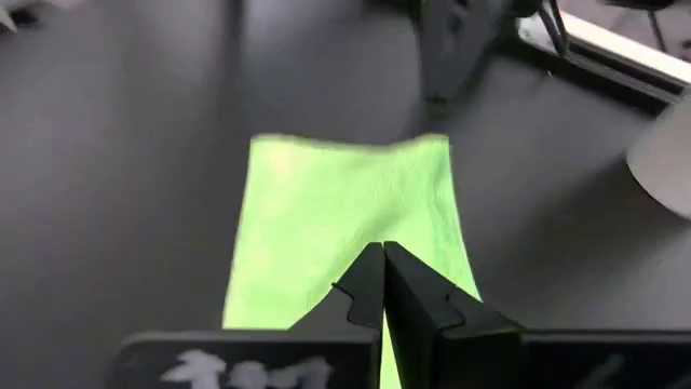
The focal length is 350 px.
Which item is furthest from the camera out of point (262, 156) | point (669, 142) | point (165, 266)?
point (669, 142)

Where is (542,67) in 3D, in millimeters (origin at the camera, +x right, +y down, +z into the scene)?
(231, -152, 413)

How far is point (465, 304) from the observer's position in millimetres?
67

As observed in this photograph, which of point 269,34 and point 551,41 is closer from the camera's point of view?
point 269,34

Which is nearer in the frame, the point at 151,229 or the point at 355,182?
the point at 151,229

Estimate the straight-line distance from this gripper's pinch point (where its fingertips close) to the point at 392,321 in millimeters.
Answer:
24

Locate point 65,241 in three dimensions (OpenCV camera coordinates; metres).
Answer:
(-0.159, 0.026, 0.197)

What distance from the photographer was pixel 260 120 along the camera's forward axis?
0.908 feet

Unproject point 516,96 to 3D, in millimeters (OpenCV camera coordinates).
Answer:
(179, -104, 369)

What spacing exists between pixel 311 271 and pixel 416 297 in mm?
156

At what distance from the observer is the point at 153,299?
19.1 centimetres

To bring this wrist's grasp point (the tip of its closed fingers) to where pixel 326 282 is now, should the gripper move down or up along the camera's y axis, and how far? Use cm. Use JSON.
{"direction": "down", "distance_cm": 3.5}

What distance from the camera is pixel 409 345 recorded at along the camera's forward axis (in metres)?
0.076

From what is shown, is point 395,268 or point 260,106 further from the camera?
point 260,106

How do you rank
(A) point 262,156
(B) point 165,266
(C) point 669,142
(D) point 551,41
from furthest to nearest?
(D) point 551,41 > (C) point 669,142 > (A) point 262,156 > (B) point 165,266

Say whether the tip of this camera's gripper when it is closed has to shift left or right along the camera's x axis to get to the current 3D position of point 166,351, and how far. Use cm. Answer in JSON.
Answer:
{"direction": "left", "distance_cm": 2.9}

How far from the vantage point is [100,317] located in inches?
7.13

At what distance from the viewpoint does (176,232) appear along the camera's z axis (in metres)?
0.213

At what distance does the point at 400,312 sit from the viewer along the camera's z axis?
0.082m

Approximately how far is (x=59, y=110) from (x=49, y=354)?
163mm

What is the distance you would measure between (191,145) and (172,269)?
0.092 meters

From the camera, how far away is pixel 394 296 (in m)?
0.087

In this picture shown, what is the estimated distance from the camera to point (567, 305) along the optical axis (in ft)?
0.812

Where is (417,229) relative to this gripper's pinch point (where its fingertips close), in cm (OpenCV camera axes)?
(3.9, 0.5, 14.2)

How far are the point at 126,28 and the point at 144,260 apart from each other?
0.217m

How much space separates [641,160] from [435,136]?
0.216m

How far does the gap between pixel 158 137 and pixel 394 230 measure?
0.178 metres
